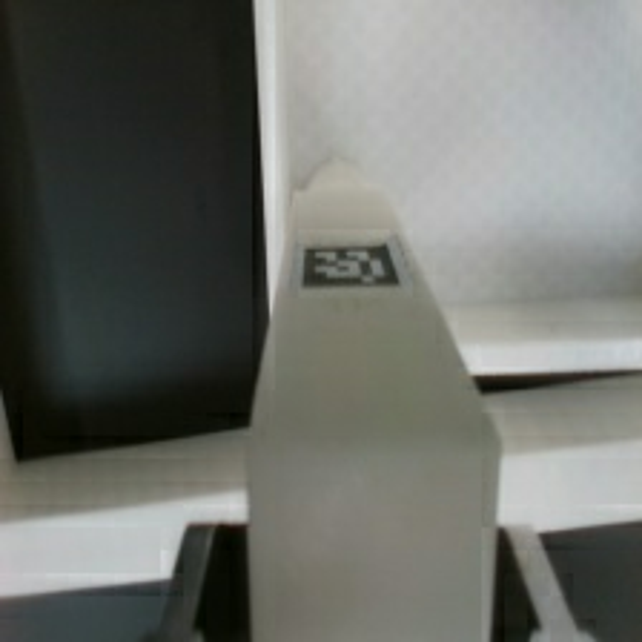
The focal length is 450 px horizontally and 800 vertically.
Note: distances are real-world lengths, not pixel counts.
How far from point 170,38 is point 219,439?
96mm

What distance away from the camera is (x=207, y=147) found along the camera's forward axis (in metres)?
0.183

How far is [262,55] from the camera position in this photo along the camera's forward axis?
0.568 feet

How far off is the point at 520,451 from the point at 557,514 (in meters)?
0.021

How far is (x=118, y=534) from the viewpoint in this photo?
7.23 inches

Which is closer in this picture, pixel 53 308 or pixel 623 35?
pixel 623 35

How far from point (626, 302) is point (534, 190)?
0.160 feet

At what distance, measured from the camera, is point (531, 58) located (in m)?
0.170

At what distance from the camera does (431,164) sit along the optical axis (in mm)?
179

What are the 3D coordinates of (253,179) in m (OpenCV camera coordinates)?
(-0.029, -0.031, 0.185)

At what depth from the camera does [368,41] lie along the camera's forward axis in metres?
0.171

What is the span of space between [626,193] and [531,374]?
0.053 metres

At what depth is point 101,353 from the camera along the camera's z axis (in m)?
0.202

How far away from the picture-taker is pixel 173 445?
7.99 inches

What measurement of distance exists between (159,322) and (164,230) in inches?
0.94

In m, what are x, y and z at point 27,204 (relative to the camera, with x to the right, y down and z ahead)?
(-0.125, -0.026, 0.190)

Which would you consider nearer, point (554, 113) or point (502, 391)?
point (554, 113)

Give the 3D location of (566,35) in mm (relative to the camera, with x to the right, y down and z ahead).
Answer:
(89, -58, 168)

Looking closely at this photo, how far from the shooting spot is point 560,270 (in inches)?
7.32

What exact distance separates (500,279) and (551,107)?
4.1 cm
